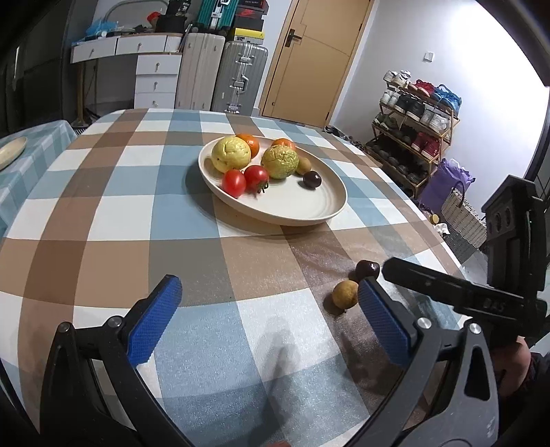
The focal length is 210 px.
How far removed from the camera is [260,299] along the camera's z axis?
155 millimetres

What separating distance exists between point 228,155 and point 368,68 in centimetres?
256.7

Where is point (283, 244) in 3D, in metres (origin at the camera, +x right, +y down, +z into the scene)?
(0.014, 0.028, 0.207)

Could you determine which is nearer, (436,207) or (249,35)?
(436,207)

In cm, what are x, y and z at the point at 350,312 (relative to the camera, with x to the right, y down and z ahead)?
(7.1, 8.6, 16.4)

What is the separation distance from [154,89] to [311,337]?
177.0 centimetres

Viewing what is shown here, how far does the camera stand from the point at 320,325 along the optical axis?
0.149 metres

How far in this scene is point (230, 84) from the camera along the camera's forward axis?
55.01 inches

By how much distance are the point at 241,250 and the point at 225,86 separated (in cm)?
162.4

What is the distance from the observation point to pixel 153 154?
26.6 centimetres

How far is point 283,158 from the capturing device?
0.259 metres

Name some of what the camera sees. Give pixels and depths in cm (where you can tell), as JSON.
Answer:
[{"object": "cream oval plate", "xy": [303, 210], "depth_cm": 25.3}, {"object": "flat plate", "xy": [10, 151]}, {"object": "loose dark plum", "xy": [367, 270], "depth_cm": 18.5}, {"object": "shoe rack", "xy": [413, 131], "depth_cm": 131.0}, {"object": "loose tan fruit", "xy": [344, 294], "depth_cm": 15.5}]

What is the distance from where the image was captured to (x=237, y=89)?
1.440 m

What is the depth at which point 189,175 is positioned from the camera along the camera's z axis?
0.250 m

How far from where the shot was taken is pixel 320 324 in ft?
0.494

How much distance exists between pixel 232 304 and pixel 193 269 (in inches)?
1.65

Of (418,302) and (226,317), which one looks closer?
(226,317)
